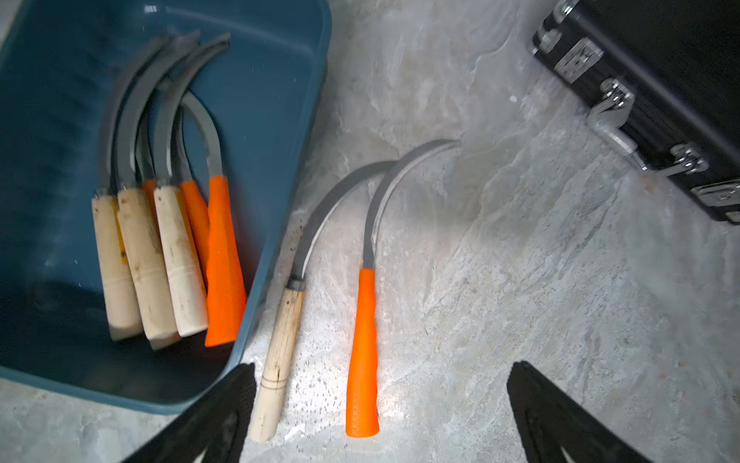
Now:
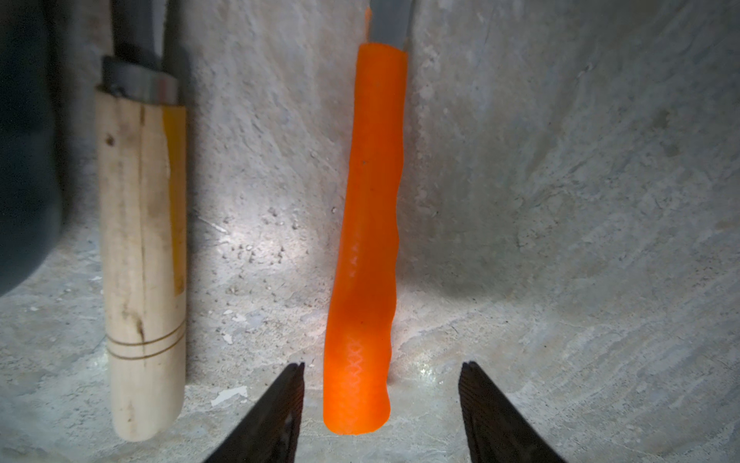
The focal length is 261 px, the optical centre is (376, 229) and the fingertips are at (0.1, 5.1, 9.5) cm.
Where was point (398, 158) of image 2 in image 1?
[374, 301]
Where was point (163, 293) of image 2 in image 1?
[288, 358]
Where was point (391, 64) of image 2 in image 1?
[370, 272]
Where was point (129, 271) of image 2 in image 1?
[281, 347]
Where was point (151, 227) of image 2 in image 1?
[291, 330]
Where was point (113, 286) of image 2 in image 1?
[274, 353]
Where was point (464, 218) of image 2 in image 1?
[402, 323]
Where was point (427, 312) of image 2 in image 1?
[393, 370]
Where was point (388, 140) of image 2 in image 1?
[369, 296]
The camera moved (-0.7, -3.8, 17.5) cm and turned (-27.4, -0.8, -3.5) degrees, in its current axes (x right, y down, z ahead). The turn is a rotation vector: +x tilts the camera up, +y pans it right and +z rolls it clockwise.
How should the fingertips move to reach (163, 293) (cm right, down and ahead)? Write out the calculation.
Same point in image 1: (288, 358)
Lens distortion: small
With the camera's turn undone = (288, 358) rotated by (27.4, 0.8, 3.5) degrees = (297, 219)
Disparity in x = 297 - 163 = 134 px
Pixels from centre = 297 - 376 = -79 px
Depth = (focal length * move right - pixels from centre * move ahead) / disparity = (261 * (-0.7) - (-79) * 17.5) / 134 = (-182.7 - (-1382.5)) / 134 = 1199.8 / 134 = 9.0 cm
Right of the camera = (x - centre x) * depth / focal length = (163 - 376) * 9.0 / 261 = -7.3 cm
Down from the camera = (y - centre y) * depth / focal length = (293 - 229) * 9.0 / 261 = 2.2 cm
Offset = (right, down, depth) - fingertips = (-7.3, 2.2, 9.0) - (0.1, 5.1, 9.5) = (-7.4, -2.9, -0.5) cm
Would closing now pinch that exact spot? no
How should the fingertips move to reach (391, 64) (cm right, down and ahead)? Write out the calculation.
Same point in image 1: (370, 272)
Lens distortion: small, but non-square pixels can throw off triangulation
Depth ~ 7.7 cm
Right of the camera ~ 0.4 cm
Down from the camera ~ -4.5 cm
Offset = (right, down, depth) - fingertips = (0.4, -4.5, 7.7) - (0.1, 5.1, 9.5) = (0.3, -9.6, -1.8) cm
Would closing now pinch that exact spot? no
